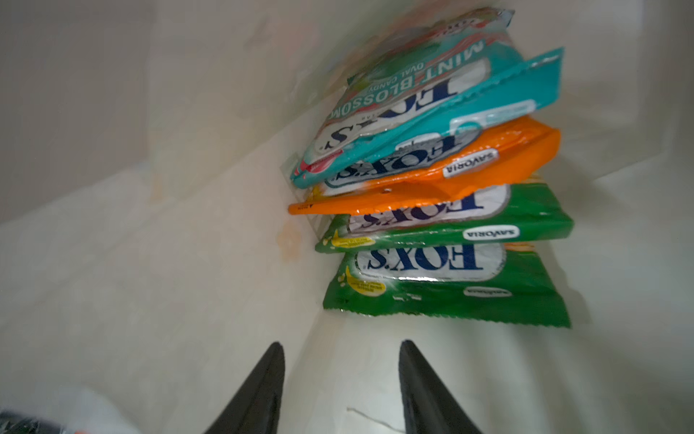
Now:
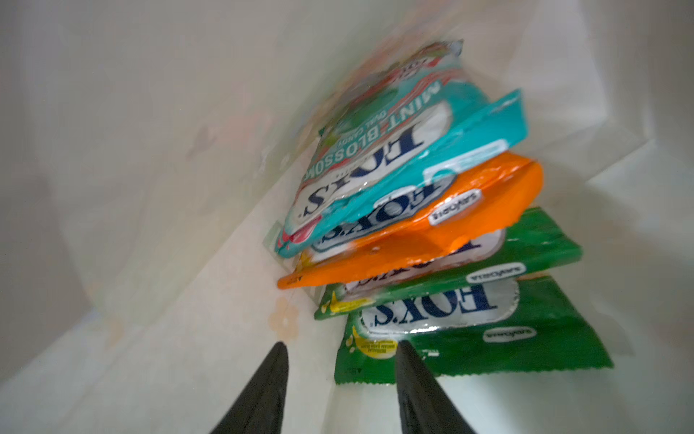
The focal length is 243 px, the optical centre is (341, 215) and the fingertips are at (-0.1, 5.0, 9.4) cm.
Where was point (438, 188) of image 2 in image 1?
[458, 144]
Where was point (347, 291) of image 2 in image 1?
[349, 231]
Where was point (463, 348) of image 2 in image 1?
[444, 297]
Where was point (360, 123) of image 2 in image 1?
[395, 72]
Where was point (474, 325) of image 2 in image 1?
[458, 281]
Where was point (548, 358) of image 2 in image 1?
[516, 314]
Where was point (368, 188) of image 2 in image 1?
[394, 128]
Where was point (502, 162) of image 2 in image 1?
[524, 127]
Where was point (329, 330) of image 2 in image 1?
[325, 264]
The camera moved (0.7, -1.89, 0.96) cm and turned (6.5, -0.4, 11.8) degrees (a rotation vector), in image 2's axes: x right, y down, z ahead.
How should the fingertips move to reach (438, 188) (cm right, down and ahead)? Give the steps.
In image 1: (458, 144)
Lens distortion: small
Corrected for the turn = (458, 144) rotated by (-6.5, 0.4, -11.8) degrees = (443, 151)
Disparity in y = 151 - 188 = -37 px
Pixels from centre = 151 - 215 = -64 px
Depth = (focal length * move down - pixels from centre * move ahead) / disparity = (243 * (-1.89) - (-64) * 0.96) / (-37) = (-459.27 - (-61.44)) / (-37) = -397.83 / (-37) = 10.8 cm
Right of the camera = (x - centre x) * depth / focal length = (438 - 341) * 10.8 / 243 = 4.3 cm
Down from the camera = (y - centre y) * depth / focal length = (188 - 215) * 10.8 / 243 = -1.2 cm
Offset = (right, down, depth) - fingertips = (4.3, -1.2, 10.8) - (-0.1, 5.0, 9.4) = (4.4, -6.2, 1.4) cm
Is that point where the fingertips would close? no
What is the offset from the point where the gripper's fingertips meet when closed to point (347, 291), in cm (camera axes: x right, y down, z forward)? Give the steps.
In image 1: (349, 231)
Lens distortion: small, but non-square pixels can throw off triangulation
Depth by eye: about 16.1 cm
Right of the camera: about 0.4 cm
Down from the camera: about 4.7 cm
Offset = (right, down, depth) - fingertips = (0.4, 4.7, 16.1) - (-0.1, 5.0, 9.4) = (0.5, -0.3, 6.7) cm
Is that point where the fingertips would close? no
